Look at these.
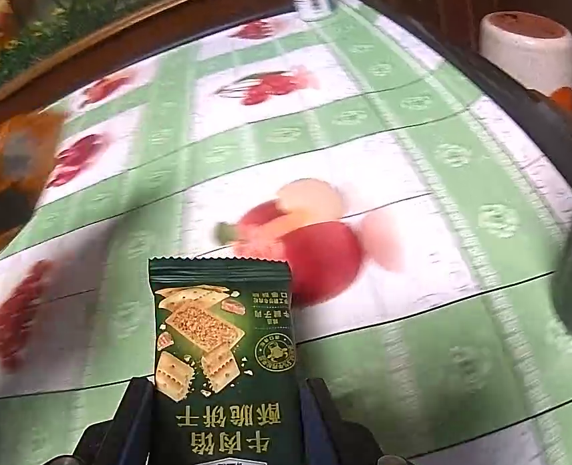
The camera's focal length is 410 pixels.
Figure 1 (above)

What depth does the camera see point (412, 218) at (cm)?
roughly 20.6 cm
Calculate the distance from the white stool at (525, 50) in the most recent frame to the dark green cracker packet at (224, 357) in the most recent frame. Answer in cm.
roughly 107.9 cm
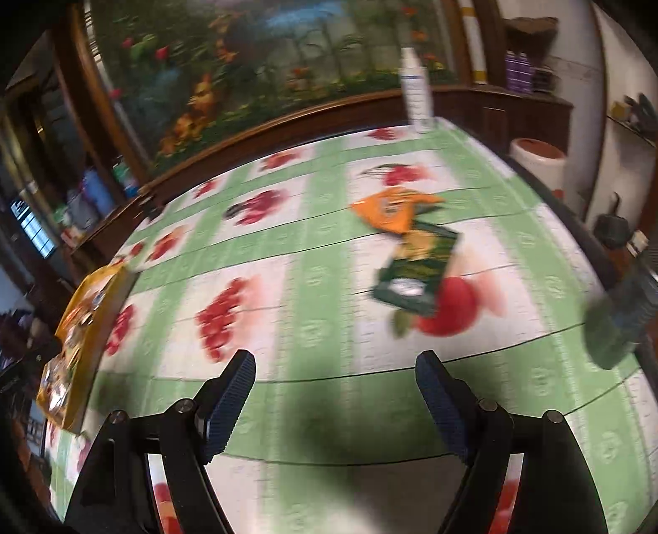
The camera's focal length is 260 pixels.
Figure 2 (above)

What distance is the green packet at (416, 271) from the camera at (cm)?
roughly 18.9 cm
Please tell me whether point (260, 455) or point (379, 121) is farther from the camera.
point (379, 121)
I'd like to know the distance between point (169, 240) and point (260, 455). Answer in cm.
roughly 41.3 cm
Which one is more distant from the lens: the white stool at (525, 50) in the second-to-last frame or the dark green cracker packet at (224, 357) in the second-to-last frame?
the white stool
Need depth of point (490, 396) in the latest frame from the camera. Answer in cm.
roughly 11.7 cm
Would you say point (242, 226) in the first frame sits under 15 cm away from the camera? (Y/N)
N
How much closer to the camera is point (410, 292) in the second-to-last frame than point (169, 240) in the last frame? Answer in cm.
23.4 cm
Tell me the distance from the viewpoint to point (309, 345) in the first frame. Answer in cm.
roughly 17.0 cm
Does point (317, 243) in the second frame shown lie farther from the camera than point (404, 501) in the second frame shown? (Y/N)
Y
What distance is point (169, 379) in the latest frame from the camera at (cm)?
roughly 19.2 cm
